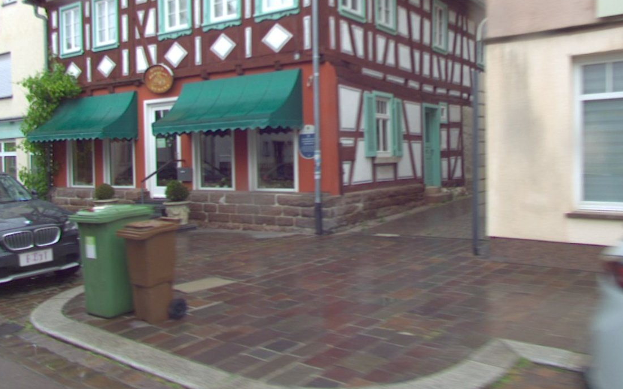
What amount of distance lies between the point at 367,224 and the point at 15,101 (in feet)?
42.8

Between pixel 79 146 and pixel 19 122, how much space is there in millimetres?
3237

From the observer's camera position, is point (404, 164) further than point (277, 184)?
Yes

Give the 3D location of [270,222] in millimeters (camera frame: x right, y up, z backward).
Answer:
(-806, -540, -11200)

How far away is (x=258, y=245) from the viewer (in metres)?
11.4

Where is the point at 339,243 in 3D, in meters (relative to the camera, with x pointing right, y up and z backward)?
(0.47, -0.77, -9.34)

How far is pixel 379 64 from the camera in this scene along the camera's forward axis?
12128 mm

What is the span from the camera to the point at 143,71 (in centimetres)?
1321

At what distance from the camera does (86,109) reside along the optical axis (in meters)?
14.2

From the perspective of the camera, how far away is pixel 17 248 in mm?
6764

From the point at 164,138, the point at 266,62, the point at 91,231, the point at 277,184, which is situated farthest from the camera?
the point at 164,138

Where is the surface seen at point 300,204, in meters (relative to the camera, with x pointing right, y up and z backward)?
(-0.20, -0.17, -10.72)

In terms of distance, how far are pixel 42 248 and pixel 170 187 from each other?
197 inches

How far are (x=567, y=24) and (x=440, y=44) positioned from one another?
8.83 metres

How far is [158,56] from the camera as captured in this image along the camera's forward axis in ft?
42.2

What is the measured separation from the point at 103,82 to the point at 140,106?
141 cm

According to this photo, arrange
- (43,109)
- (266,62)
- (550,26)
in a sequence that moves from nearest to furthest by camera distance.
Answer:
(550,26) → (266,62) → (43,109)

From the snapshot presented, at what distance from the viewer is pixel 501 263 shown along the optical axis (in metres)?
8.67

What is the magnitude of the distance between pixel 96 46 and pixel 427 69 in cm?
846

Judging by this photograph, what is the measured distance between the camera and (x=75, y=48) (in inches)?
579

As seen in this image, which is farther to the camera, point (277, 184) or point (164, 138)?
point (164, 138)

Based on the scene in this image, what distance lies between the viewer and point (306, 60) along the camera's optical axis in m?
10.6

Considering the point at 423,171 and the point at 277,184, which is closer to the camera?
the point at 277,184
